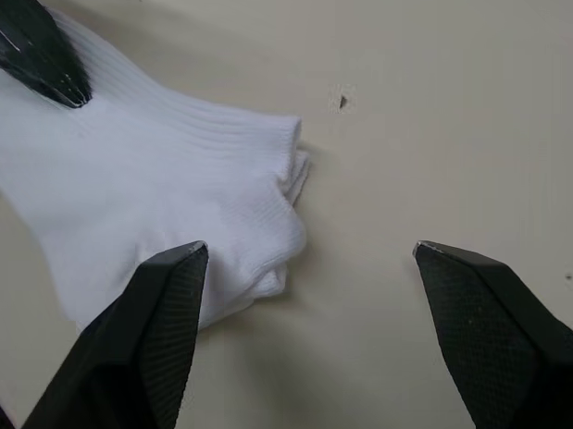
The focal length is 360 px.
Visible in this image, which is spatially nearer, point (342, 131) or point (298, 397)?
point (298, 397)

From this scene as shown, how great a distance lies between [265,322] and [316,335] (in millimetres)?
16

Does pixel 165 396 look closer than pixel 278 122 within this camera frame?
Yes

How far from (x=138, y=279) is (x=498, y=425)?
0.073 metres

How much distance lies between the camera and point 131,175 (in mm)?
136

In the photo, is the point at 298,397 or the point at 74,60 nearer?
the point at 298,397

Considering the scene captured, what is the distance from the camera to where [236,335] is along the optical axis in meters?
0.108

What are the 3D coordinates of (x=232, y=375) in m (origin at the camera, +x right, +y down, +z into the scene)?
(-0.015, 0.046, 0.103)

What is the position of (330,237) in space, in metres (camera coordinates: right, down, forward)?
(0.015, 0.008, 0.121)

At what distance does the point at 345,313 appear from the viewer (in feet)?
0.360

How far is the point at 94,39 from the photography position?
0.569ft

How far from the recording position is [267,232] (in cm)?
10.7

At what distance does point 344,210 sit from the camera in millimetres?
126

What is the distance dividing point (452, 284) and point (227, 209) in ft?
0.222

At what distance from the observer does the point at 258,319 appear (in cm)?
11.0

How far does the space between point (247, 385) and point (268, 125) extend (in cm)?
8.2

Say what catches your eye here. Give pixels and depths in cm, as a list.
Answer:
- cuffs (281, 172): 11.8 cm

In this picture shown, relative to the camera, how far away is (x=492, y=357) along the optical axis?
67mm
